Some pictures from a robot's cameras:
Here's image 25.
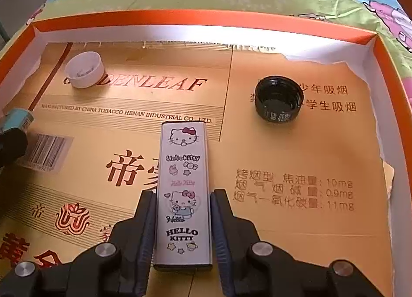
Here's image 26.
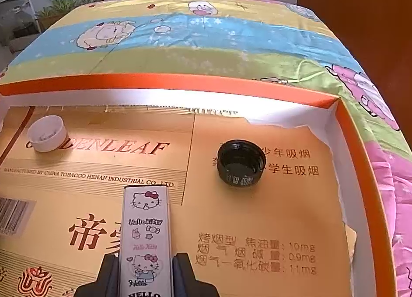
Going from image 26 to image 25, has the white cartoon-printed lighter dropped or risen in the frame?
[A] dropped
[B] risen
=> [B] risen
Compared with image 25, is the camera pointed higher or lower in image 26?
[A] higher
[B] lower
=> [A] higher
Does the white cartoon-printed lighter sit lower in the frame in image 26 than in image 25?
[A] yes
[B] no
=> [A] yes
